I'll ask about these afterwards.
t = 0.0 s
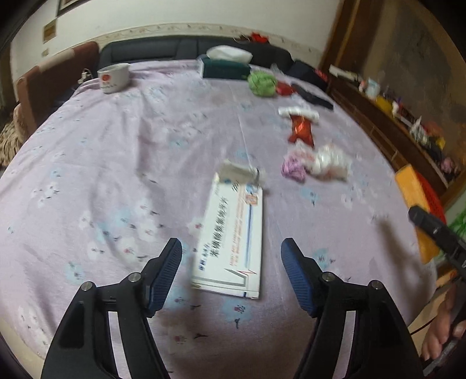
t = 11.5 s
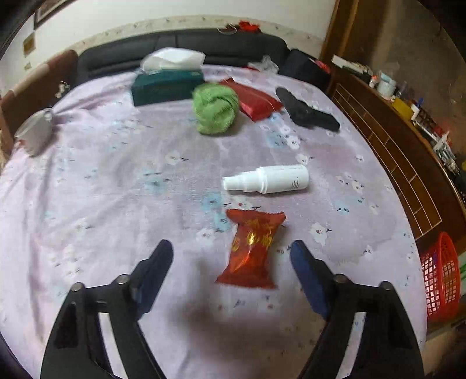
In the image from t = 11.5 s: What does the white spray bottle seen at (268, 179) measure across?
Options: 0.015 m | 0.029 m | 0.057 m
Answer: 0.029 m
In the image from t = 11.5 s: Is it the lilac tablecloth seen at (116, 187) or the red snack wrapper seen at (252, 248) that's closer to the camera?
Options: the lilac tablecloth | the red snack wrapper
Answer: the red snack wrapper
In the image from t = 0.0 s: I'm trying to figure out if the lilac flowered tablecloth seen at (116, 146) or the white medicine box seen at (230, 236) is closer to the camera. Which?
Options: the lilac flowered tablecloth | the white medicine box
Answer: the white medicine box
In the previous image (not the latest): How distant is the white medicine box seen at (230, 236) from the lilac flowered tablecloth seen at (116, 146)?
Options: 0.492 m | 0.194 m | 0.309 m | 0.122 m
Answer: 0.194 m
